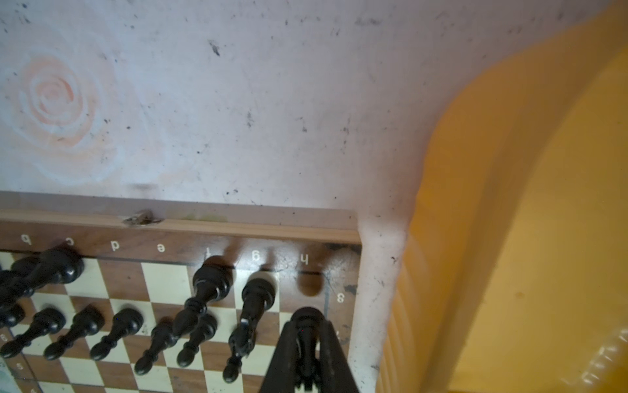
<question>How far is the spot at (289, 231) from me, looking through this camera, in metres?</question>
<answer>0.119 meters</answer>
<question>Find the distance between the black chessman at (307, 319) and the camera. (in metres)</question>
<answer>0.097 meters</answer>
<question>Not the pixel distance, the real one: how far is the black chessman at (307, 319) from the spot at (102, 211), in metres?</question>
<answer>0.130 meters</answer>
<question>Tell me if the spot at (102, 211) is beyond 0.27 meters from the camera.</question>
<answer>Nope</answer>
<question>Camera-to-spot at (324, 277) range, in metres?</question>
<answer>0.116 meters</answer>
